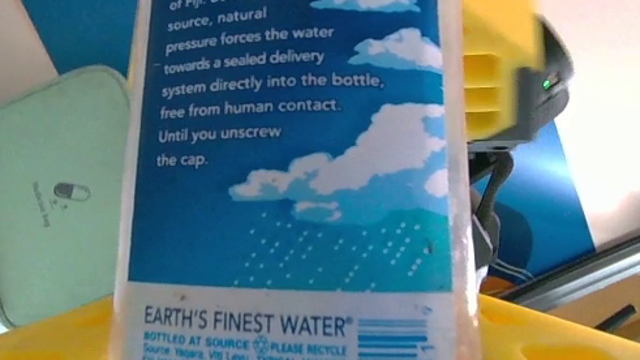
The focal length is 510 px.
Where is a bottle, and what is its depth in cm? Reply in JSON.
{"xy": [296, 294], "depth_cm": 5.8}
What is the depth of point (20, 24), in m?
0.654
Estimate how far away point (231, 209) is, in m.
0.061
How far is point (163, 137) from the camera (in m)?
0.066
